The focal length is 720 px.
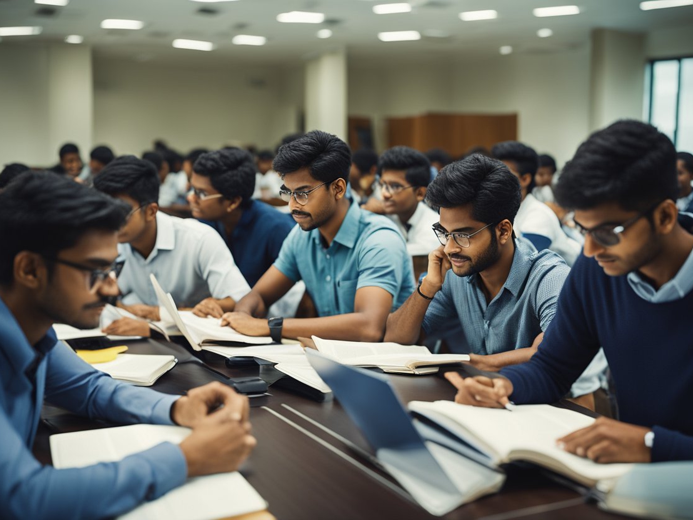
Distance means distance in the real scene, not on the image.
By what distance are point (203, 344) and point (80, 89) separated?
11.4 m

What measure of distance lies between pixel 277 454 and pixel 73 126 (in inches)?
474

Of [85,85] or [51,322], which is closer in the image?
[51,322]

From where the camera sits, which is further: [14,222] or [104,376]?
[104,376]

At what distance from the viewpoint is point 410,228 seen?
424 centimetres

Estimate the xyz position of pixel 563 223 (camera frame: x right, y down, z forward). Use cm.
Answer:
(149, -25, 491)

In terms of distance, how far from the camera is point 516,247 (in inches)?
81.8

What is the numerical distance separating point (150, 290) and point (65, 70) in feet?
34.7

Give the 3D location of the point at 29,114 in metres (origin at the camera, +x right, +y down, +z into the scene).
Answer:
(-5.64, -2.59, 12.68)

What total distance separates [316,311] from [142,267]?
720 millimetres

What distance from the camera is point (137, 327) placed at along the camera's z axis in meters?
2.28

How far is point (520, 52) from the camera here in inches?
524

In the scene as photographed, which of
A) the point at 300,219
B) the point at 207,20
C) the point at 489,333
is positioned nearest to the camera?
the point at 489,333

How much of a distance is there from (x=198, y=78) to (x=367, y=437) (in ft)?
51.3

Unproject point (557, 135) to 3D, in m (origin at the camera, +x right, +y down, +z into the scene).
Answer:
(3.74, -2.19, 12.72)

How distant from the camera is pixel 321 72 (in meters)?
12.8

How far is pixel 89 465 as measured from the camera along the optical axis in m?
1.10

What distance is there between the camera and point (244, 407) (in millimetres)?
1277

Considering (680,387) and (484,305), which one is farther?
(484,305)

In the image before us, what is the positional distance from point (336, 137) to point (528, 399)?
4.40 ft

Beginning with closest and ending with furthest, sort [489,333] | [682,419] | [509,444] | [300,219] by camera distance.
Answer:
[509,444]
[682,419]
[489,333]
[300,219]

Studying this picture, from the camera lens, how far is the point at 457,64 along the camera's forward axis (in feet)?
49.0

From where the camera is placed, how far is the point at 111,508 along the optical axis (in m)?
1.03
